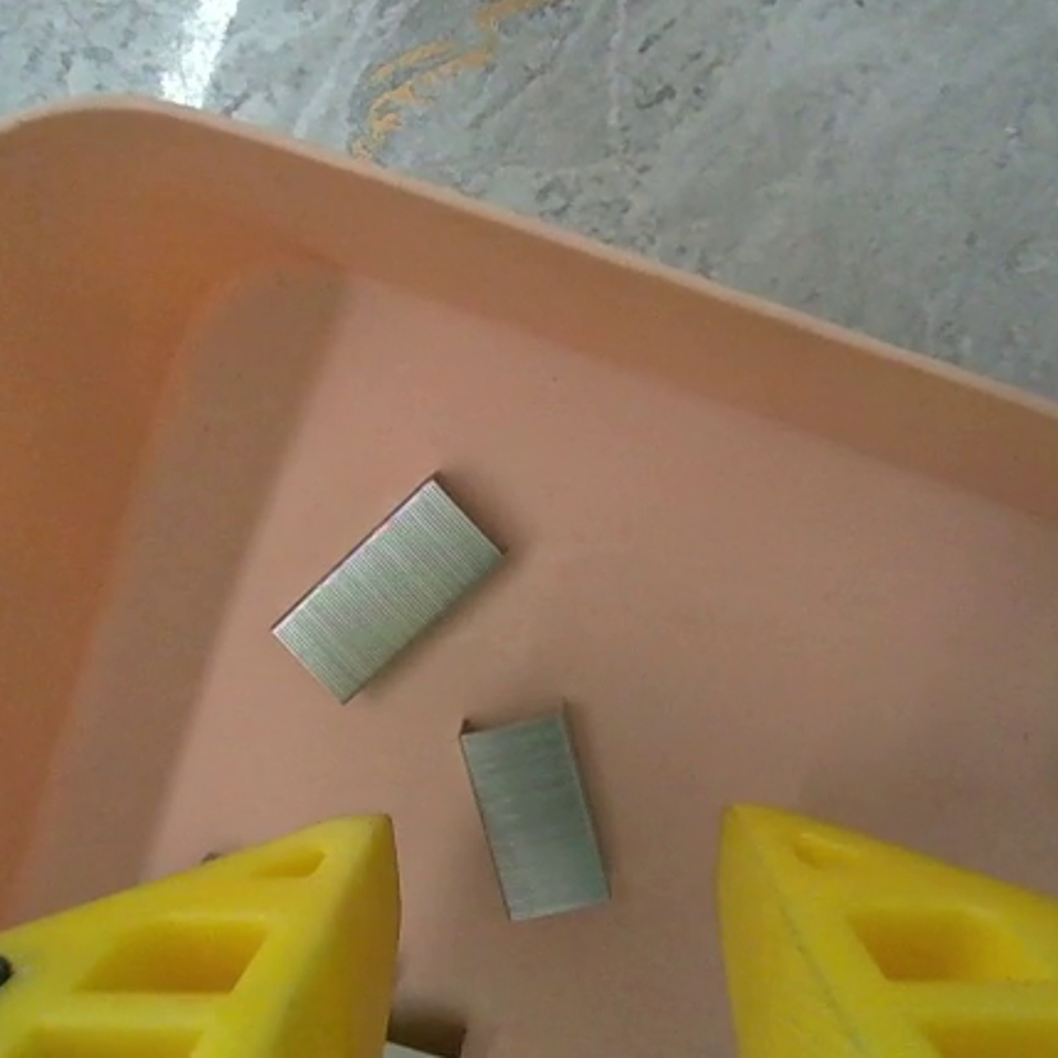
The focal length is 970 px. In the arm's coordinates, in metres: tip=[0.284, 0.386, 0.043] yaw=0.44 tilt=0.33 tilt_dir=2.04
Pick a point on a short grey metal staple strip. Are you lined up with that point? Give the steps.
Short grey metal staple strip: at (536, 812)
Going straight down, the gripper lands at: (544, 746)
Error right in the picture ~ -0.001 m
Error up in the picture ~ -0.009 m
Picture right, in the arm's axes = (cos(yaw), sin(yaw)) = (cos(0.44), sin(0.44)) = (0.905, 0.426)
Picture up, in the arm's axes = (-sin(yaw), cos(yaw)) = (-0.426, 0.905)
Move = error right * picture right + error up * picture up = -0.001 * (0.905, 0.426) + (-0.009) * (-0.426, 0.905) = (0.003, -0.009) m
New position = tip + move = (0.284, 0.386) + (0.003, -0.009) = (0.287, 0.377) m
Length of the move = sqrt(0.003**2 + (-0.009)**2) = 0.009 m
Lined up (within 0.02 m)? 0.009 < 0.02, so yes
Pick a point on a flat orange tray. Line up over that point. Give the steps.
Flat orange tray: at (38, 368)
Going straight down, the gripper lands at: (544, 746)
Error right in the picture ~ -0.048 m
Error up in the picture ~ 0.046 m
Picture right, in the arm's axes = (cos(yaw), sin(yaw)) = (cos(0.44), sin(0.44)) = (0.905, 0.426)
Picture up, in the arm's axes = (-sin(yaw), cos(yaw)) = (-0.426, 0.905)
Move = error right * picture right + error up * picture up = -0.048 * (0.905, 0.426) + 0.046 * (-0.426, 0.905) = (-0.063, 0.021) m
New position = tip + move = (0.284, 0.386) + (-0.063, 0.021) = (0.221, 0.407) m
Length of the move = sqrt((-0.063)**2 + 0.021**2) = 0.066 m
Lined up to begin with (within 0.02 m)? 0.066 >= 0.02, so no
